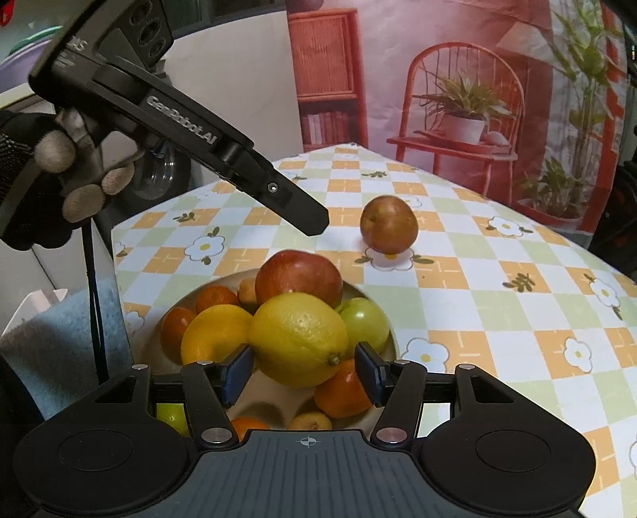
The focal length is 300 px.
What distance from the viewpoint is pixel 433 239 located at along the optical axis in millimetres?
340

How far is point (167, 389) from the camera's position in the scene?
0.278 ft

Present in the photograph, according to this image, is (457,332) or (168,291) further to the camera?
(168,291)

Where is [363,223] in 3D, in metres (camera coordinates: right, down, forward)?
(0.064, -0.060, 0.320)

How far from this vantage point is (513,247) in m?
0.317

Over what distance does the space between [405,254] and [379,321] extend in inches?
6.04

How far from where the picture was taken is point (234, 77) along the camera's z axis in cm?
104.5

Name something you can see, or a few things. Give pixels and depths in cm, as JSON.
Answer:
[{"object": "big yellow lemon", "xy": [299, 339], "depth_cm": 13.5}, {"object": "lone russet-red apple", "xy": [389, 230], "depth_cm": 29.3}, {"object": "checked flowered tablecloth", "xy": [498, 303], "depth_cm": 24.9}, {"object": "round cream plate", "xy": [392, 343], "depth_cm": 20.2}]

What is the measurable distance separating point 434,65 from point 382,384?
3.043 feet

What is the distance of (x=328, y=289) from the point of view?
8.61 inches

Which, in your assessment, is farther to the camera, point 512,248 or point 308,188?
point 308,188

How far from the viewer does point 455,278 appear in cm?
28.3

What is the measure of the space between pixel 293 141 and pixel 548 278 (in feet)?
3.825

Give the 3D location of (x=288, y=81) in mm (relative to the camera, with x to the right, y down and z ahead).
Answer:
(-67, -812, 1032)

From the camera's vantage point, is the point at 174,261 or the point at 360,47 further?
the point at 360,47

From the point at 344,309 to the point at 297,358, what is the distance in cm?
8.0

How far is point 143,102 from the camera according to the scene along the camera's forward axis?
0.092 meters

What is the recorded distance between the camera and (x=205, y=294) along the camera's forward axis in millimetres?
238
